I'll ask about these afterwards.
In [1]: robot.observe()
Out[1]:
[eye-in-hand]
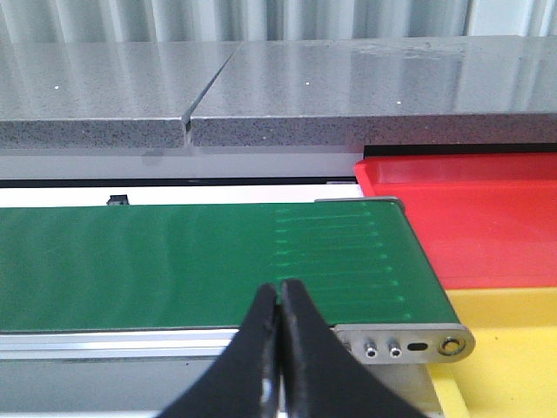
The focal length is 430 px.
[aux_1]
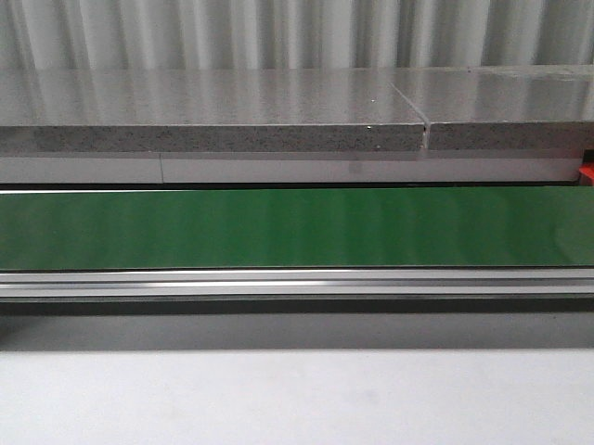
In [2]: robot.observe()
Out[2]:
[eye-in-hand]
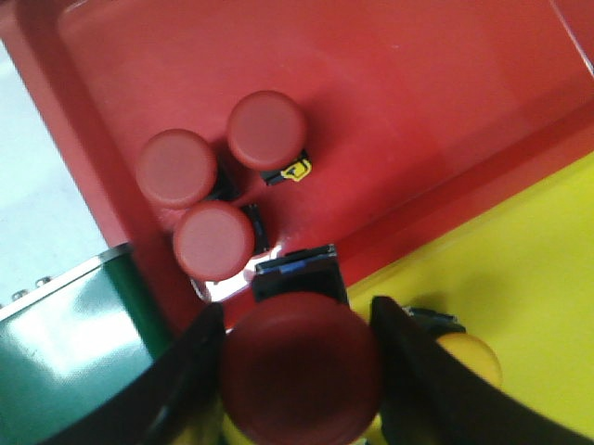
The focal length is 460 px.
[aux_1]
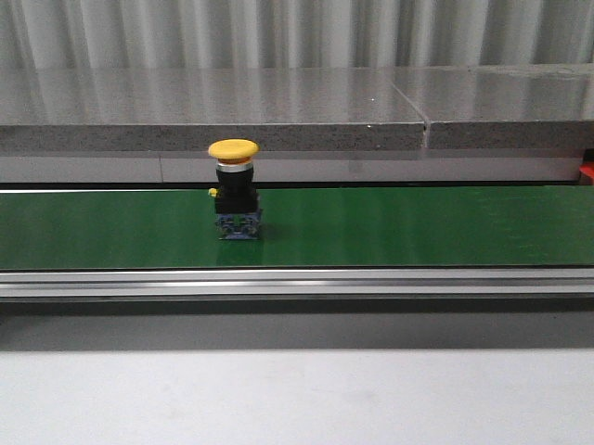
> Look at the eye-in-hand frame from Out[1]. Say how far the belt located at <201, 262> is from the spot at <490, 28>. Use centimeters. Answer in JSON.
{"estimate_cm": 100.4}
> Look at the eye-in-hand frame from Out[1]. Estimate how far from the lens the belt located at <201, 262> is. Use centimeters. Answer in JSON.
{"estimate_cm": 30.9}
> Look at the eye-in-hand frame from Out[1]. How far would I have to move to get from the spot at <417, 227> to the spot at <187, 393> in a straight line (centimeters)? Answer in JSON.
{"estimate_cm": 43.4}
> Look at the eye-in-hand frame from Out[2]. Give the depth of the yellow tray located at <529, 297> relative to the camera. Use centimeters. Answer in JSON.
{"estimate_cm": 28.7}
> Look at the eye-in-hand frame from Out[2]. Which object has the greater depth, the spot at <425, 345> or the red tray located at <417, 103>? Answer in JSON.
{"estimate": "red tray located at <417, 103>"}
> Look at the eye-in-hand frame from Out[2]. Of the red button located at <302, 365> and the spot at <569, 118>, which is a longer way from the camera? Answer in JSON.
{"estimate": "spot at <569, 118>"}
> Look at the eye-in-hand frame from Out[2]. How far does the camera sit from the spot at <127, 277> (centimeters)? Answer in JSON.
{"estimate_cm": 22.8}
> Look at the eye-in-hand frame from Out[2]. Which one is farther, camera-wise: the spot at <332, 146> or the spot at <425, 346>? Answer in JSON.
{"estimate": "spot at <332, 146>"}
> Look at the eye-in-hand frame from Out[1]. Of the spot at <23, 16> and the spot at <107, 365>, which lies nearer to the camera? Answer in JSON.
{"estimate": "spot at <107, 365>"}
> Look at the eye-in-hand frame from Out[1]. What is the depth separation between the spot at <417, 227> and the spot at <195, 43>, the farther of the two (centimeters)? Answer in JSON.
{"estimate_cm": 56.2}
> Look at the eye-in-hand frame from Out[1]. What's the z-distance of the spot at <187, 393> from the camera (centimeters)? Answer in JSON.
{"estimate_cm": 6.8}
